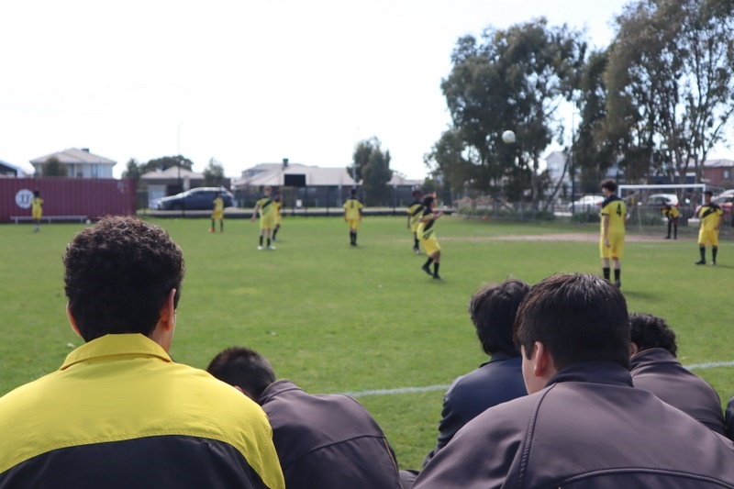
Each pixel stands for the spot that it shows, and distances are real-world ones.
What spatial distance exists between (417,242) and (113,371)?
19.8 meters

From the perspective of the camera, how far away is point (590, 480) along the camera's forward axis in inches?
65.1

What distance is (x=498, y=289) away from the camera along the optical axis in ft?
12.3

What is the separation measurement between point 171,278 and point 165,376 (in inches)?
13.5

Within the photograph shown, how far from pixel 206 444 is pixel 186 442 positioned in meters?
0.05

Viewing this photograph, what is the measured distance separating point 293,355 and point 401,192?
67.0 m

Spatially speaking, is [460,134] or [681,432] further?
[460,134]

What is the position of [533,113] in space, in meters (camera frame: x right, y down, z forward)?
(10.64, -8.39, 46.53)

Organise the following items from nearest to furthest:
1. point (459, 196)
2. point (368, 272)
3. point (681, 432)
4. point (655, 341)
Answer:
point (681, 432) < point (655, 341) < point (368, 272) < point (459, 196)

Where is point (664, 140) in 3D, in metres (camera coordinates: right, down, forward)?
(15.18, -5.29, 37.12)

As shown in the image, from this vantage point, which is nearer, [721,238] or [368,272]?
[368,272]

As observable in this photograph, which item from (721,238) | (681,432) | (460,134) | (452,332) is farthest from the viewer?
(460,134)

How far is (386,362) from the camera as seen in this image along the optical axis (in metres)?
7.91

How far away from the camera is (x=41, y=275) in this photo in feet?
51.9

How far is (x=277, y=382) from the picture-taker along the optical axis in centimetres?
302

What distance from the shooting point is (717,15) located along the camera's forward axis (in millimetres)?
32969

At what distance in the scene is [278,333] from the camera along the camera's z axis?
31.2 ft

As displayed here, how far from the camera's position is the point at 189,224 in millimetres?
40719

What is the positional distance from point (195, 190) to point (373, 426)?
54.7 m

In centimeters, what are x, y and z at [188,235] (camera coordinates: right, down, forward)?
(-746, -38, 3044)

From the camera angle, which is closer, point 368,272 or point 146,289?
point 146,289

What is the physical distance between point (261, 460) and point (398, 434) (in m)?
3.83

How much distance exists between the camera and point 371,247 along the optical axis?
24.0m
